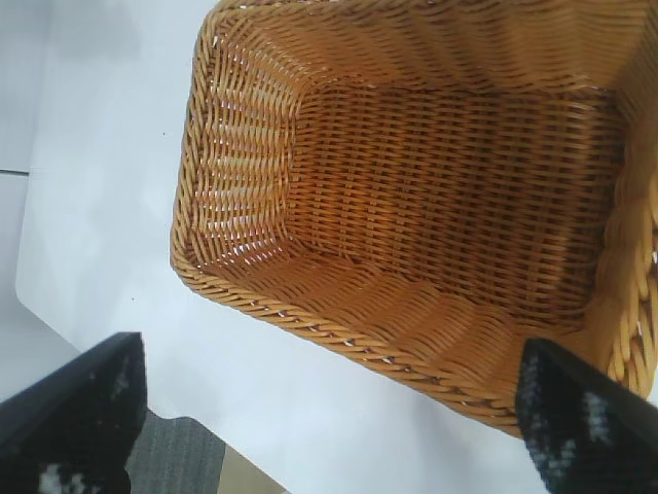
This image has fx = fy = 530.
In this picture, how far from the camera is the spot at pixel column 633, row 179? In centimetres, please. roughly 22.1 centimetres
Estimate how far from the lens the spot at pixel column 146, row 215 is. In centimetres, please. roughly 52.3 centimetres
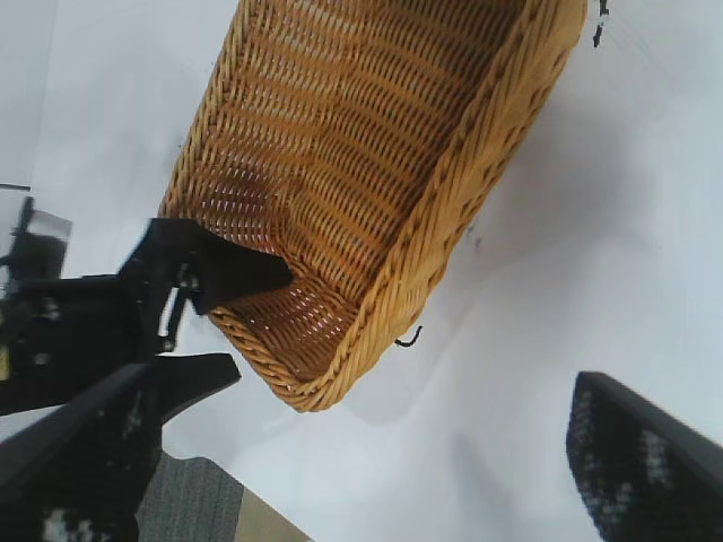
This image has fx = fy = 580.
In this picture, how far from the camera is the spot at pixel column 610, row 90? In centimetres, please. roughly 29.8 centimetres
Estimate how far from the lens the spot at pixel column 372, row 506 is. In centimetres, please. roughly 37.6 centimetres
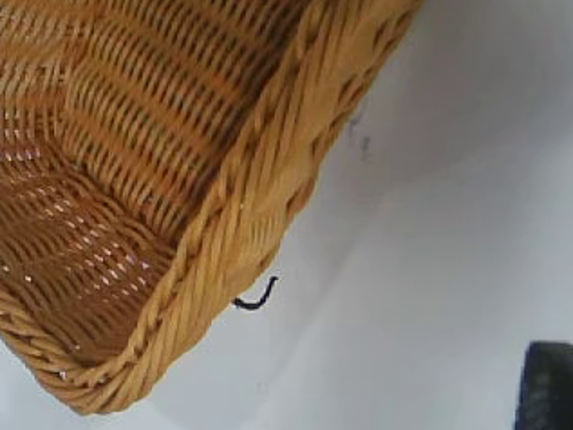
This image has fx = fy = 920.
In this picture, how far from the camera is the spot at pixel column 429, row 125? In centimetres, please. roughly 33.4 centimetres
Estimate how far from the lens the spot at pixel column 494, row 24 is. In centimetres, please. roughly 32.0 centimetres
